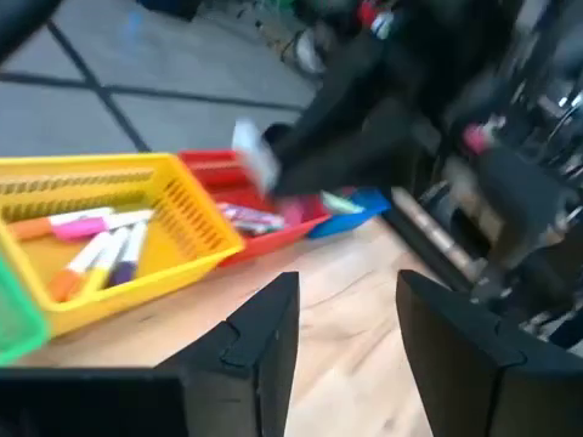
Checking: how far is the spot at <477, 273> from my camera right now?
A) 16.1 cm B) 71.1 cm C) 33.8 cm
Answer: B
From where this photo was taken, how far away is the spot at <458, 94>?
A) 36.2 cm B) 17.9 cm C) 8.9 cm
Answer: B
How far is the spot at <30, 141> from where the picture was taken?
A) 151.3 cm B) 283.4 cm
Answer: A
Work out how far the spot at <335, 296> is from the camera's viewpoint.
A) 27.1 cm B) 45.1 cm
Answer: B
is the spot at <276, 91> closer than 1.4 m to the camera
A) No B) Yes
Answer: A
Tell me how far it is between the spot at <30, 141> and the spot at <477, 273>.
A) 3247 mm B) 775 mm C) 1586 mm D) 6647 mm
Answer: C
